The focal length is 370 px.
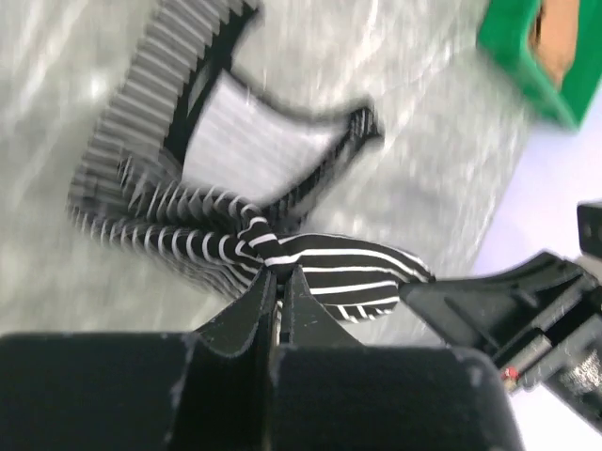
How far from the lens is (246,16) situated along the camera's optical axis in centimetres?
26.1

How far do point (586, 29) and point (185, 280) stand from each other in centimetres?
80.5

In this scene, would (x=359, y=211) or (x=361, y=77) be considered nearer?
(x=361, y=77)

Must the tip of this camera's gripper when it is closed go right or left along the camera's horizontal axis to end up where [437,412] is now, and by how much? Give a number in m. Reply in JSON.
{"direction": "right", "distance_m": 0.017}

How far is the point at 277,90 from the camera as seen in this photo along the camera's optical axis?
30.1cm

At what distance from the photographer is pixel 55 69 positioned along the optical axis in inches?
8.02

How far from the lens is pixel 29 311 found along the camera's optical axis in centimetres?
24.0

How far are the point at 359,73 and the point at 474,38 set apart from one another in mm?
210

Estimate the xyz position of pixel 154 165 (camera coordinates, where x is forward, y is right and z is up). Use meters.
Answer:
(0.253, -0.100, 0.043)

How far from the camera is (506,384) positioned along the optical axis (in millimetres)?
242

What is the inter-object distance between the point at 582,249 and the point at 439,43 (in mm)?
268

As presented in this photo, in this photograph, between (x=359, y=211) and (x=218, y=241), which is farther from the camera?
(x=359, y=211)

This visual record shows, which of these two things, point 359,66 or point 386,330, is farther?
point 386,330

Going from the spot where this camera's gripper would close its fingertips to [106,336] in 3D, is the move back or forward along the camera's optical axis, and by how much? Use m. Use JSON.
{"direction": "back", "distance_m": 0.115}

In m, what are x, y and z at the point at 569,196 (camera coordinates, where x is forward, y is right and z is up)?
(0.662, 0.491, 0.057)

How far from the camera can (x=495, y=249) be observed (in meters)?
0.73

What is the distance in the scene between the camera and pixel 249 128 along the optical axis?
297 mm

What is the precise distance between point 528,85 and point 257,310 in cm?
59.3

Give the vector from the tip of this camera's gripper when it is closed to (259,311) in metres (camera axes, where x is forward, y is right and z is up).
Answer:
(-0.056, -0.004, -0.003)

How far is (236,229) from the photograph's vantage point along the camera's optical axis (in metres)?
0.17

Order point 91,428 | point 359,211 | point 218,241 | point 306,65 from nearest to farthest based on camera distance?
point 91,428 < point 218,241 < point 306,65 < point 359,211

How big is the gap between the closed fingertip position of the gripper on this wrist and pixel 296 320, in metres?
0.06

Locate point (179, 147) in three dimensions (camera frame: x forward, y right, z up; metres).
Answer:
(0.264, -0.087, 0.058)

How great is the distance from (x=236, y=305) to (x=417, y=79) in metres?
0.39

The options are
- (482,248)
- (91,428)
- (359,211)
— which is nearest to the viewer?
(91,428)

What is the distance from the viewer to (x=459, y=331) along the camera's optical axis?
0.27 meters

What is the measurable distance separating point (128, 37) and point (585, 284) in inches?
12.94
